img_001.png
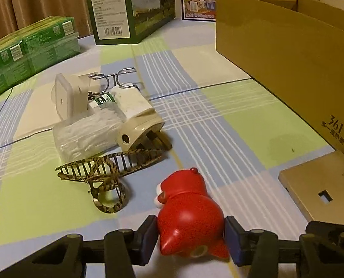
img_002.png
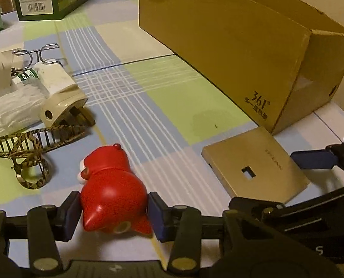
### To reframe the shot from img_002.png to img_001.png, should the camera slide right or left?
left

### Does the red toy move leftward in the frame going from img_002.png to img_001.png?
no

